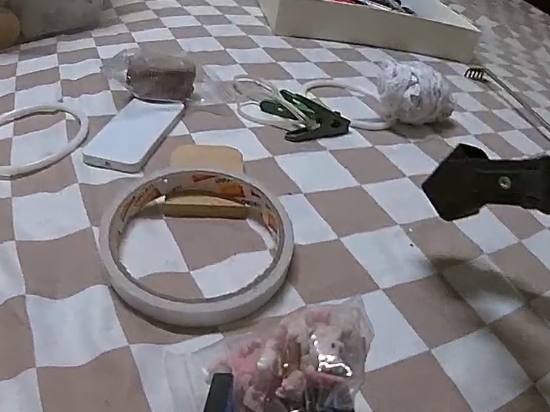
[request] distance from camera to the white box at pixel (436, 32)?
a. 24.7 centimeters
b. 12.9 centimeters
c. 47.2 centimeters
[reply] c.
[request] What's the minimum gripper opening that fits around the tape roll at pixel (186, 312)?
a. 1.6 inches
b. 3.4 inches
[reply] b.
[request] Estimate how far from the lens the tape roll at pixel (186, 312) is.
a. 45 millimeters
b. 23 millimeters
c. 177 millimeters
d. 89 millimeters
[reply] c.
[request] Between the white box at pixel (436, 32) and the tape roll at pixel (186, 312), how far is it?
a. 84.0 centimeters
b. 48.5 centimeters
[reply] b.
